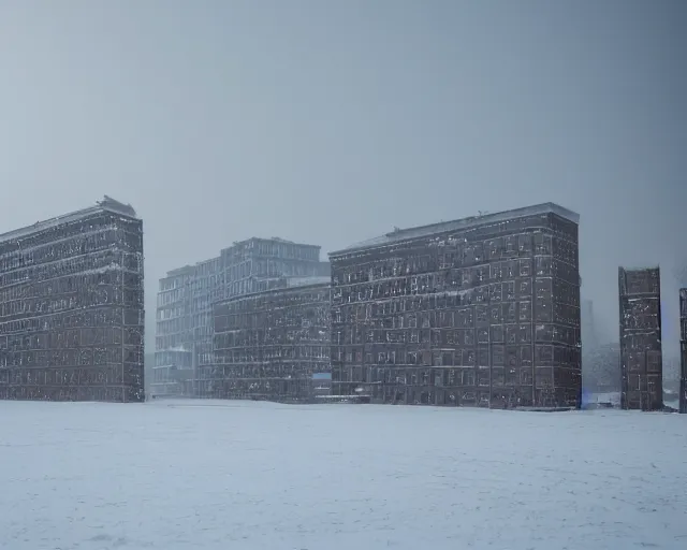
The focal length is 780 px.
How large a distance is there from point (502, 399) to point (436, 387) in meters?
8.70

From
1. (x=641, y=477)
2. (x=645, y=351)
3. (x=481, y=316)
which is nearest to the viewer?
(x=641, y=477)

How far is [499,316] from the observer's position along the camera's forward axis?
239ft

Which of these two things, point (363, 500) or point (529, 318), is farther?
point (529, 318)

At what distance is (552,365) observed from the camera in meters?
69.4

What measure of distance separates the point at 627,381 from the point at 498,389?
1242 cm

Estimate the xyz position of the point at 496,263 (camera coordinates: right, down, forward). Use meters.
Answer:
(14.31, -1.05, 73.31)

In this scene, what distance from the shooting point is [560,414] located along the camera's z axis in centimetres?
5997

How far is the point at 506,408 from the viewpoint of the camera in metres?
70.5

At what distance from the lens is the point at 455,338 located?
77062 millimetres

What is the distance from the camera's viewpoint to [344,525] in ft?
44.0

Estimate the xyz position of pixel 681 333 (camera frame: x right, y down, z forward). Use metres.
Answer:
(25.90, 4.49, 60.12)

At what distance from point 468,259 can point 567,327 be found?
446 inches

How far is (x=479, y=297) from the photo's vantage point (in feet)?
246

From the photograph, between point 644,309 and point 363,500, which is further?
point 644,309

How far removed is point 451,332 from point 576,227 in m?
15.8

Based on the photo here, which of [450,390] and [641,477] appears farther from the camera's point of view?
[450,390]

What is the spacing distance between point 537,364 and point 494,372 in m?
4.54

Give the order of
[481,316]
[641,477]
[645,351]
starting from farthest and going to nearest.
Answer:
[481,316], [645,351], [641,477]

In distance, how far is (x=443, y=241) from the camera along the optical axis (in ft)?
260

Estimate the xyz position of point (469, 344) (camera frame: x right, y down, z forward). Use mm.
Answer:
(12159, 6675, 75562)

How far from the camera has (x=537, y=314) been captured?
70125 millimetres

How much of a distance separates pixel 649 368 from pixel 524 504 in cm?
5151
